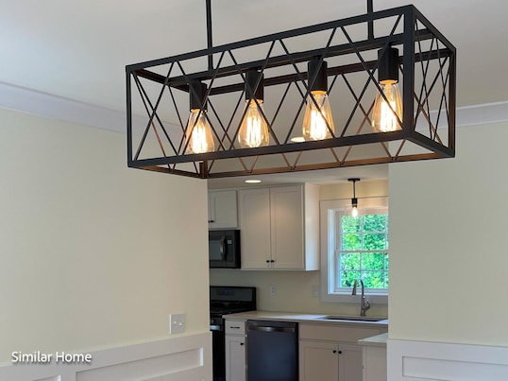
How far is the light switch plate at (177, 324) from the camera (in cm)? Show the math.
Endpoints: (177, 313), (177, 334)
True span ≈ 11.9 cm
Apparent span = 334 - 313 = 21 px
Focal length ≈ 600 px
Distance from the camera = focal length · true span / apparent span = 600 · 11.9 / 21 = 340.0 cm
